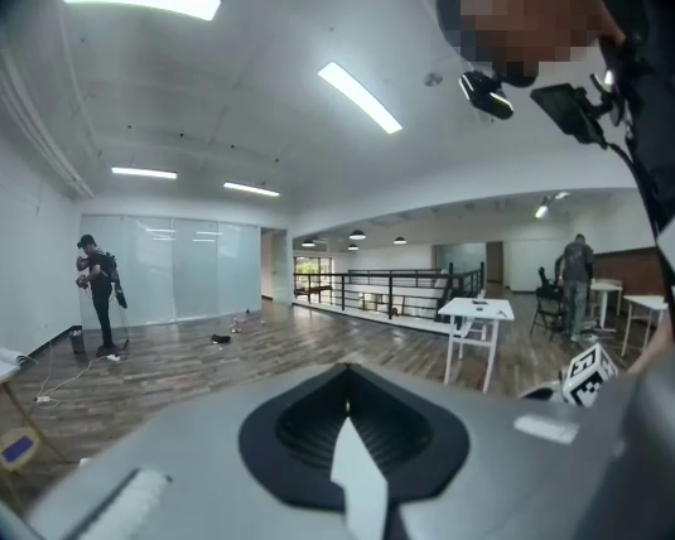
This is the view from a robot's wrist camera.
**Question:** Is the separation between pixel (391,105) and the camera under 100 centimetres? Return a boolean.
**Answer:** false

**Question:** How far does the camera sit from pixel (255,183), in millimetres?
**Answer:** 4522 millimetres

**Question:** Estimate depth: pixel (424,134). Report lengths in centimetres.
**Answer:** 270.9 centimetres

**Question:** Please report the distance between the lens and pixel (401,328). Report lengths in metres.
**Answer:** 3.165 metres

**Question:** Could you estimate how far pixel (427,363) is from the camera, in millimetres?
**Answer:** 1907 millimetres

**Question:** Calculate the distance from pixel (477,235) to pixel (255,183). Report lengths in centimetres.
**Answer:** 588.9 centimetres

